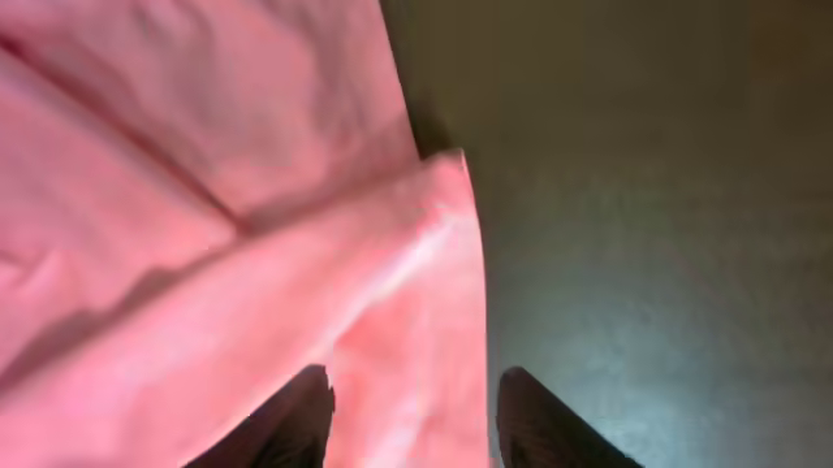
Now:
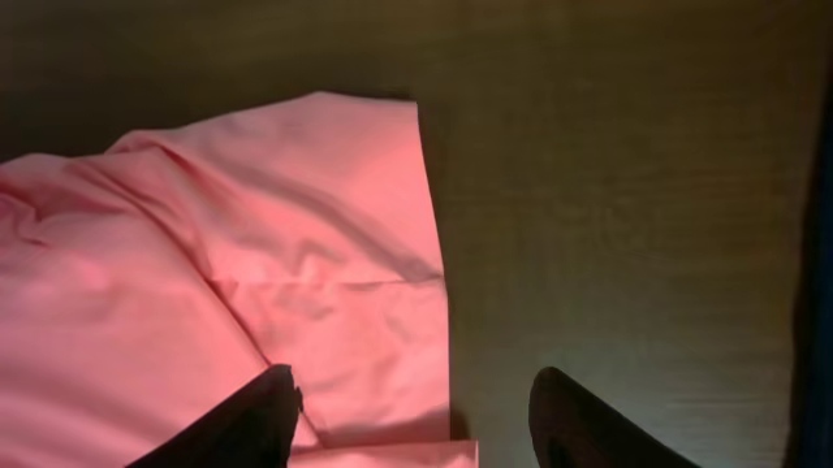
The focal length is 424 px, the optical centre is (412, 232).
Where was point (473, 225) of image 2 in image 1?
[495, 186]
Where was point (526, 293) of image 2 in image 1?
[569, 285]
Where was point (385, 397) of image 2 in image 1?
[368, 420]
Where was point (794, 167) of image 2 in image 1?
out of view
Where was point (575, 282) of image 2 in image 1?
[642, 271]
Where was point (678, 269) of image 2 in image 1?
[795, 254]
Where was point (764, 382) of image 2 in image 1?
out of view
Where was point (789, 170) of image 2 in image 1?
out of view
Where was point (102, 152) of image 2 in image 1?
out of view
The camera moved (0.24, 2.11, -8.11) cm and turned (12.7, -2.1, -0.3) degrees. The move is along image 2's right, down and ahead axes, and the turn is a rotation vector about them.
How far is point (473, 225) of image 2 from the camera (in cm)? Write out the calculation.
Match in image 1: (495, 186)
Lens distortion: small
With the camera's turn undone = (495, 186) rotated by (-12.7, 2.1, 0.3) degrees = (511, 281)
Shift in y = 281 - 225 = 56 px
Pixels from centre = 281 - 232 = 49 px
Depth = (focal length * move down - pixels from centre * move ahead) / shift = (424 * 2.11 - 49 * (-8.11)) / 56 = (894.64 - (-397.39)) / 56 = 1292.03 / 56 = 23.1 cm
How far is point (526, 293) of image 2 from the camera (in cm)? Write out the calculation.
Match in image 1: (569, 285)
Lens distortion: small
With the camera's turn undone = (569, 285) rotated by (-12.7, 2.1, 0.3) degrees = (596, 387)
Shift in y = 387 - 293 = 94 px
Pixels from centre = 387 - 232 = 155 px
Depth = (focal length * move down - pixels from centre * move ahead) / shift = (424 * 2.11 - 155 * (-8.11)) / 94 = (894.64 - (-1257.05)) / 94 = 2151.69 / 94 = 22.9 cm
